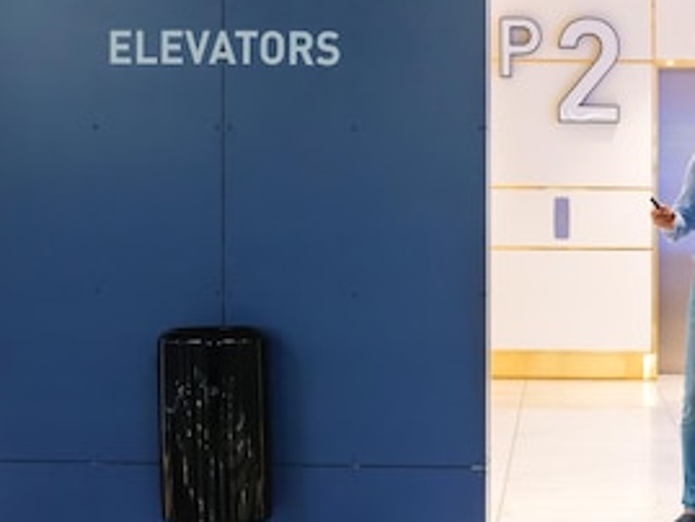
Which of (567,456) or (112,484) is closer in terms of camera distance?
(112,484)

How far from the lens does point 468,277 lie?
675cm

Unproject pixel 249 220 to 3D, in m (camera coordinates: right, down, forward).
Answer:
(-0.35, -0.14, 6.82)

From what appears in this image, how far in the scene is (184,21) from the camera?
22.3 ft

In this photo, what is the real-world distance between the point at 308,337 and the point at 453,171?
78 centimetres

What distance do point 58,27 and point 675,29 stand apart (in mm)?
7292

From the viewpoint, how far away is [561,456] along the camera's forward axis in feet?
31.8

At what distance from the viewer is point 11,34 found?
6.82 metres

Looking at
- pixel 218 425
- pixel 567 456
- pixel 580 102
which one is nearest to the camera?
pixel 218 425

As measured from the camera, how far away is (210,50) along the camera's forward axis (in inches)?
268

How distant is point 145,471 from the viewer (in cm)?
682

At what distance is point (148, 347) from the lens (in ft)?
22.3

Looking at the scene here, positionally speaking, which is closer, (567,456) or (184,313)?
(184,313)

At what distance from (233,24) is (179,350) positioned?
118cm

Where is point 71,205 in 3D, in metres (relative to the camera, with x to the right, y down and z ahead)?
(-1.00, -0.20, 6.83)

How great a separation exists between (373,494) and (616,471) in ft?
8.80

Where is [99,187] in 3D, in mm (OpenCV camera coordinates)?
(-893, -265, 6831)

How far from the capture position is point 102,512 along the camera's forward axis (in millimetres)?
6850

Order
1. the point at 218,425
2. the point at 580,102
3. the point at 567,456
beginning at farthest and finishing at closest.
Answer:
the point at 580,102 > the point at 567,456 > the point at 218,425

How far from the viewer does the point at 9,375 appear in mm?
6848

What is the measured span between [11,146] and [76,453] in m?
1.13

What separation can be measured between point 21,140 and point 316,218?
1098 mm

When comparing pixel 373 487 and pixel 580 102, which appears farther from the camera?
pixel 580 102
